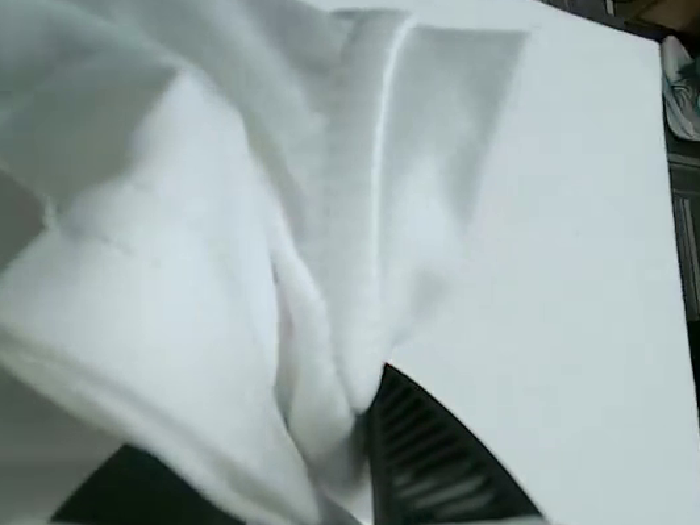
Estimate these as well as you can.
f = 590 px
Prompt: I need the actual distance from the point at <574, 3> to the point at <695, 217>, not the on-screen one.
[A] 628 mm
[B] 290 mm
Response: A

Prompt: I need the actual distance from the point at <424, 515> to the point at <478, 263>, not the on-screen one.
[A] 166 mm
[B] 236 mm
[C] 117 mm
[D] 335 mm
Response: B

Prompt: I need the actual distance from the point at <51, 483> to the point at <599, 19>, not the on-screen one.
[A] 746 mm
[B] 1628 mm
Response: B

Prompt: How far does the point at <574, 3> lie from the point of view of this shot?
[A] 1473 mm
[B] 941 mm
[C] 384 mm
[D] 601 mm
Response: A

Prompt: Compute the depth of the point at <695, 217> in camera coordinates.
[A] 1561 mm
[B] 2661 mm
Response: A

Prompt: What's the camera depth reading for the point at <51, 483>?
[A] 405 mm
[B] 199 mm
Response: B

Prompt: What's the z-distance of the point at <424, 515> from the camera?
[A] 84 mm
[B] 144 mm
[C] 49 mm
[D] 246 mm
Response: A

